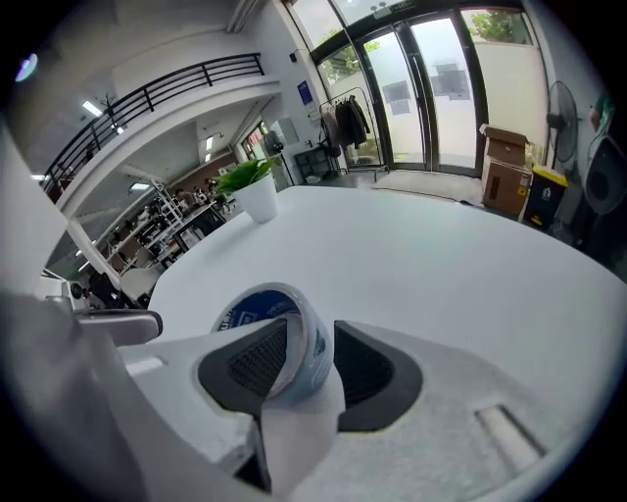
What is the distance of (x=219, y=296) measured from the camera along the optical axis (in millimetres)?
210

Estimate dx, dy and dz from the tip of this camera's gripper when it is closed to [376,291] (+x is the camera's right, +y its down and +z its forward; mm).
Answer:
(69, -12, 25)

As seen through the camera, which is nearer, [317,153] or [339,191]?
[339,191]

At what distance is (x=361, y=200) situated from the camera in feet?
0.87

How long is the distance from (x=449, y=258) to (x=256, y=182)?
35.4cm

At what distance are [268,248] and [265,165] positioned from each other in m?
0.19

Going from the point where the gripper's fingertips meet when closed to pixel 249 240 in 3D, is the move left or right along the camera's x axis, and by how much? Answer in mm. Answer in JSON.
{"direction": "left", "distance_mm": 129}

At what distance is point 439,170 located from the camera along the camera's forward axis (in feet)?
5.71

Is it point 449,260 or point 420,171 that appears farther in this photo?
point 420,171

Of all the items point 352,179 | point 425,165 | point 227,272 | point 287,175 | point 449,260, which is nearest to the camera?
point 449,260

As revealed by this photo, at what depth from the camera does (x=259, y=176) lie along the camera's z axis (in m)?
0.30

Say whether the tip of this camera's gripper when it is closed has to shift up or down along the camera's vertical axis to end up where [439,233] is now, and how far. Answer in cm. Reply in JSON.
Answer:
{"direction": "up", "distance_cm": 7.1}

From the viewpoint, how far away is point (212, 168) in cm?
429.4

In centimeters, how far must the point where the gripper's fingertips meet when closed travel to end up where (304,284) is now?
6.5

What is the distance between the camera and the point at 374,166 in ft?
8.63

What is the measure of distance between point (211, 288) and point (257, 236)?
140 millimetres

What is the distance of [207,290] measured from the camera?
9.18 inches

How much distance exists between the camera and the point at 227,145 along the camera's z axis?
4.19 metres

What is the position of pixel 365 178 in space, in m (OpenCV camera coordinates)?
(0.981, -1.253, 2.430)

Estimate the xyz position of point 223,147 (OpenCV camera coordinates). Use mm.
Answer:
(-3034, -3528, 4146)

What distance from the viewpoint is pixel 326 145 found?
2579 millimetres

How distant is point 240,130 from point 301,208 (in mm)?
6027

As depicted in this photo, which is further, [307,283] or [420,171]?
[420,171]

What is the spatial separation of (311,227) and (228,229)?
0.999ft

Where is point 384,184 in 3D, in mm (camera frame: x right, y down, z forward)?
(1111, -970, 2016)

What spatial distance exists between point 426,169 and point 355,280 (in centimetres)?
285.2

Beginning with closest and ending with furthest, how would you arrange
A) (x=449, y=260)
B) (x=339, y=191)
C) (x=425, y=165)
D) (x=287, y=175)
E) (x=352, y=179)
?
(x=449, y=260) → (x=339, y=191) → (x=425, y=165) → (x=352, y=179) → (x=287, y=175)
